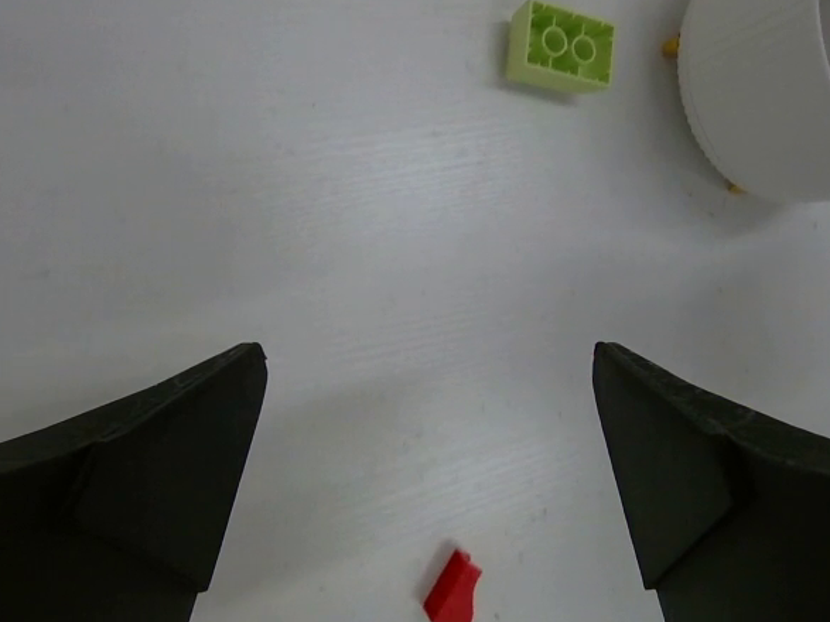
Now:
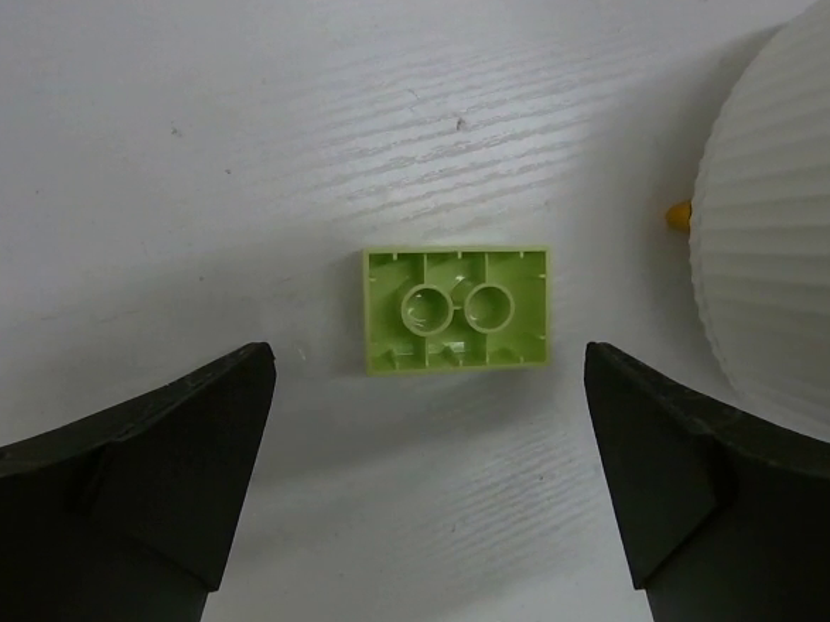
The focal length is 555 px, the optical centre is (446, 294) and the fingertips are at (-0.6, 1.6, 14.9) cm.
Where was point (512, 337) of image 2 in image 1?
[592, 69]
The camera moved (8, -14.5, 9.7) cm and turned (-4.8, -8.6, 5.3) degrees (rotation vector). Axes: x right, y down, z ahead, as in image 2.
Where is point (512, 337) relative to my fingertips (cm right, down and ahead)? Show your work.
Match in image 1: (592, 69)
Lens distortion: small
Without the rotation = (592, 69) rotated by (4.8, 8.6, -5.3) degrees = (667, -19)
Disparity in y = -19 - 337 = -356 px
Pixels from centre = -19 - 294 = -313 px
Depth = (focal length * move down - pixels from centre * move ahead) / disparity = (555 * (-14.5) - (-313) * 9.7) / (-356) = (-8047.5 - (-3036.1)) / (-356) = -5011.4 / (-356) = 14.1 cm
Right of the camera = (x - centre x) * depth / focal length = (512 - 446) * 14.1 / 555 = 1.7 cm
Down from the camera = (y - centre y) * depth / focal length = (337 - 294) * 14.1 / 555 = 1.1 cm
From the fingertips = (right, down, depth) - fingertips = (1.7, 1.1, 14.1) - (-0.6, 1.6, 14.9) = (2.3, -0.5, -0.8) cm
Between the fingers? maybe
